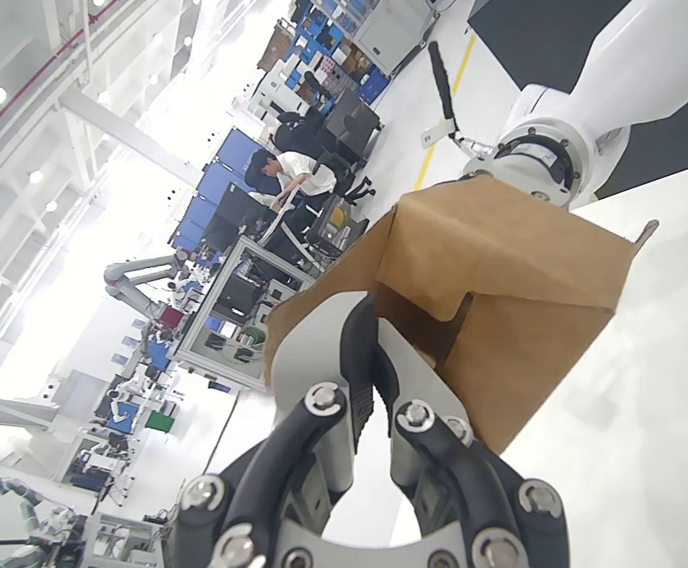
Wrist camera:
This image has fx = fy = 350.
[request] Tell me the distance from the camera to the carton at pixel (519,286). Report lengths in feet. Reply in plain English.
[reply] Seen from the camera, the carton at pixel (519,286) lies at a depth of 0.4ft.
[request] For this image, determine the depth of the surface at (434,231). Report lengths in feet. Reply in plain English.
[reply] In camera coordinates, the surface at (434,231) has a depth of 0.4ft.
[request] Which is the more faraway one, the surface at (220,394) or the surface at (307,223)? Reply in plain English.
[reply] Between the surface at (220,394) and the surface at (307,223), the one lying at greater depth is the surface at (220,394).
